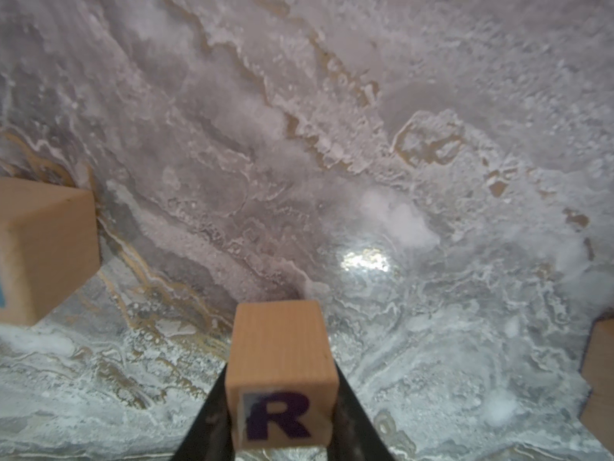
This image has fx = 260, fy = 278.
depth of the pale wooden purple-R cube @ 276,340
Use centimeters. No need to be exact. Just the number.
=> 8
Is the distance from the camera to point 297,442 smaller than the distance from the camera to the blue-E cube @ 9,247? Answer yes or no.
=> no
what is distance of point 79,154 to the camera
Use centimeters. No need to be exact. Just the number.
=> 8
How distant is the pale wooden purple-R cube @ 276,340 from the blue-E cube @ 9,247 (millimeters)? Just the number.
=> 71
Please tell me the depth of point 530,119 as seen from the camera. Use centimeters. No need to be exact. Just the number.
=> 9
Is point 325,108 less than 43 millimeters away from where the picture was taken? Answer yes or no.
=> no
